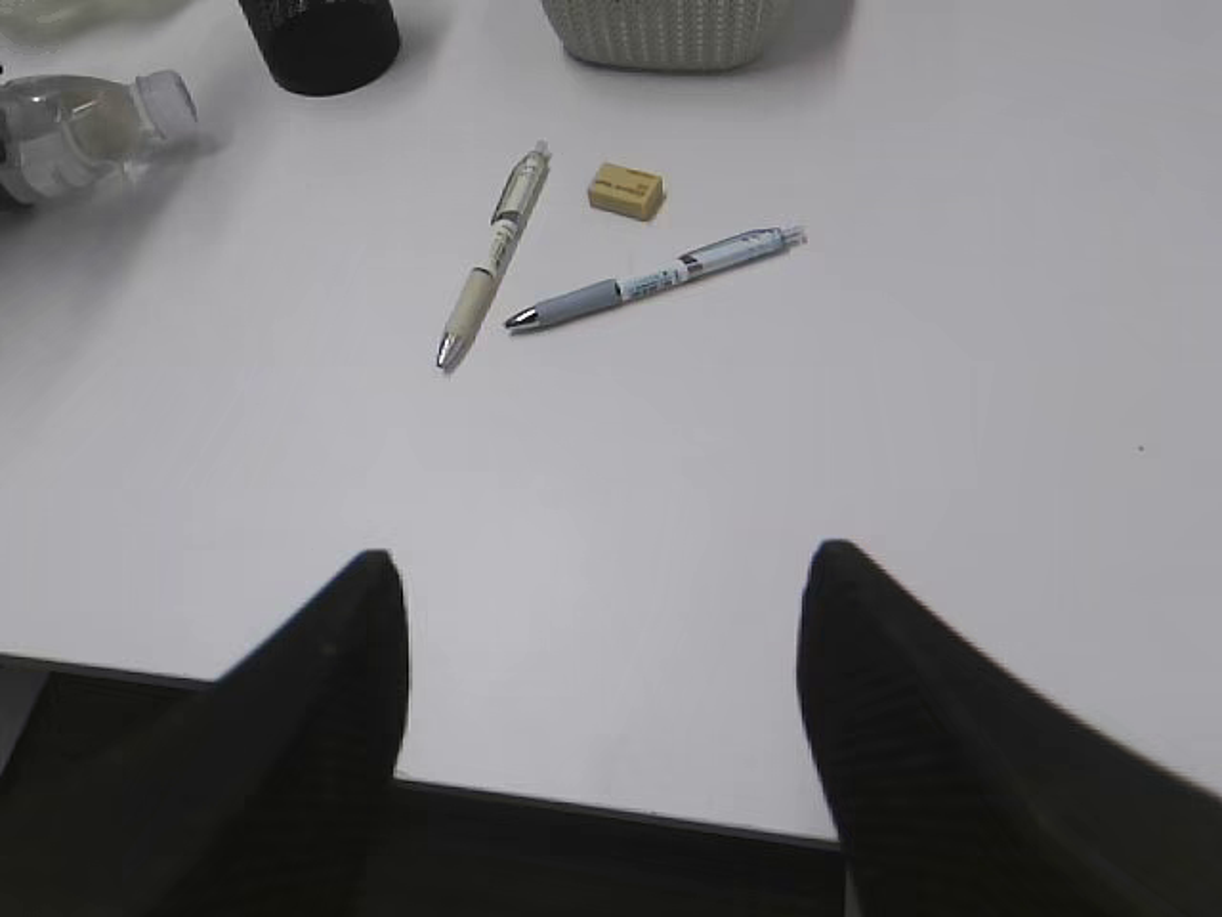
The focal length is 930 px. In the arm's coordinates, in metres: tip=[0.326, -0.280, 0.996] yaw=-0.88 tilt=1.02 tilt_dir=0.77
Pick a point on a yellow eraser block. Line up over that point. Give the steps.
Yellow eraser block: pixel (631, 191)
Spot straight below the gripper: (682, 869)
Error right in the image ~ -0.006 m
Error up in the image ~ 0.292 m
Image right, in the arm's axes = (cos(yaw), sin(yaw)) = (cos(-0.88), sin(-0.88)) = (0.637, -0.771)
Image up, in the arm's axes = (-sin(yaw), cos(yaw)) = (0.771, 0.637)
Move = error right * image right + error up * image up = -0.006 * (0.637, -0.771) + 0.292 * (0.771, 0.637) = (0.221, 0.191) m
Goal = tip + move = (0.326, -0.280) + (0.221, 0.191) = (0.547, -0.089) m
Distance to move = sqrt(0.221**2 + 0.191**2) = 0.292 m
Lined up already (within 0.02 m)? 0.292 >= 0.02, so no
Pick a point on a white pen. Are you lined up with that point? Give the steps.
White pen: pixel (527, 176)
Spot straight below the gripper: (682, 869)
Error right in the image ~ -0.057 m
Error up in the image ~ 0.313 m
Image right, in the arm's axes = (cos(yaw), sin(yaw)) = (cos(-0.88), sin(-0.88)) = (0.637, -0.771)
Image up, in the arm's axes = (-sin(yaw), cos(yaw)) = (0.771, 0.637)
Move = error right * image right + error up * image up = -0.057 * (0.637, -0.771) + 0.313 * (0.771, 0.637) = (0.205, 0.243) m
Goal = tip + move = (0.326, -0.280) + (0.205, 0.243) = (0.531, -0.037) m
Distance to move = sqrt(0.205**2 + 0.243**2) = 0.318 m
Lined up (within 0.02 m)? 0.318 >= 0.02, so no
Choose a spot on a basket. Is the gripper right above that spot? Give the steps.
Basket: pixel (617, 33)
Spot straight below the gripper: (682, 869)
Error right in the image ~ -0.008 m
Error up in the image ~ 0.393 m
Image right, in the arm's axes = (cos(yaw), sin(yaw)) = (cos(-0.88), sin(-0.88)) = (0.637, -0.771)
Image up, in the arm's axes = (-sin(yaw), cos(yaw)) = (0.771, 0.637)
Move = error right * image right + error up * image up = -0.008 * (0.637, -0.771) + 0.393 * (0.771, 0.637) = (0.298, 0.257) m
Goal = tip + move = (0.326, -0.280) + (0.298, 0.257) = (0.624, -0.023) m
Distance to move = sqrt(0.298**2 + 0.257**2) = 0.394 m
Lined up (within 0.02 m)? 0.394 >= 0.02, so no
